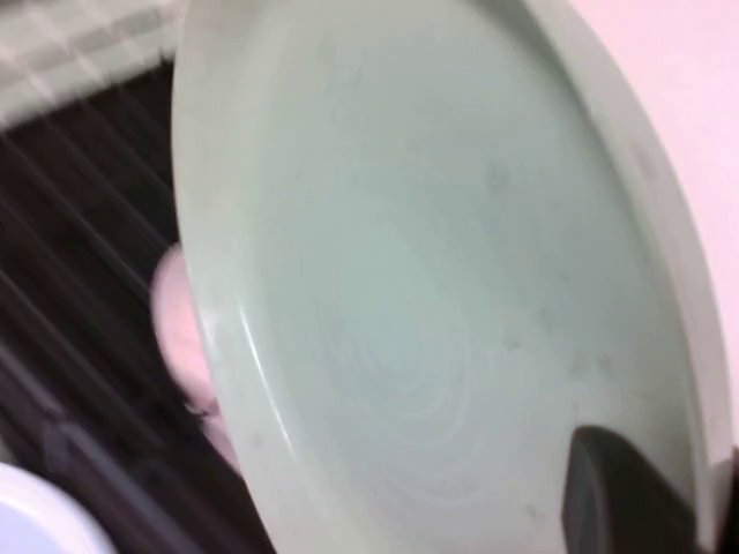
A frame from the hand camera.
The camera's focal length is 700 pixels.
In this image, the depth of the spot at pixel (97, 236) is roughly forty-seven centimetres.
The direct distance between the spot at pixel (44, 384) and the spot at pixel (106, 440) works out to five centimetres.
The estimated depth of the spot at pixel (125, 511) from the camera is forty centimetres.
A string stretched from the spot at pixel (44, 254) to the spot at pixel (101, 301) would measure five centimetres.
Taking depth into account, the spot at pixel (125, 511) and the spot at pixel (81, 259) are seventeen centimetres apart.
